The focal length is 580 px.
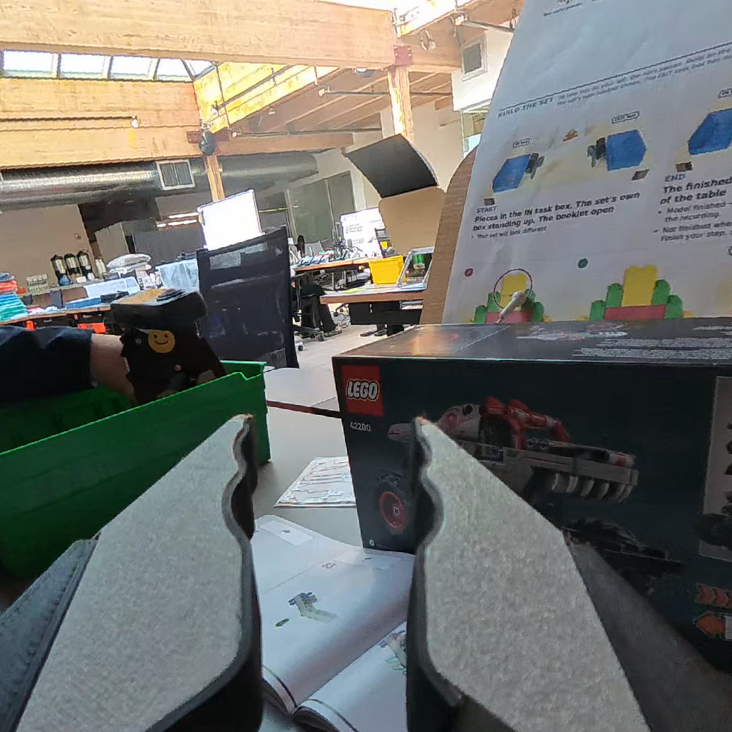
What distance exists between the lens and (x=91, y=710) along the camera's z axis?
0.192 ft

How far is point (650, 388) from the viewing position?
0.792 feet

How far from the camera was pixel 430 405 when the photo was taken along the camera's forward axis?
1.029ft

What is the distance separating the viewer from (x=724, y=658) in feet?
0.795

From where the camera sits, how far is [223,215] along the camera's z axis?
487.7 centimetres

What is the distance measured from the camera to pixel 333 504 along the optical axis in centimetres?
47.3

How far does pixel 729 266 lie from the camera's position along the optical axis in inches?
14.28

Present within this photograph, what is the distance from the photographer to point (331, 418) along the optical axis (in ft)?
2.369
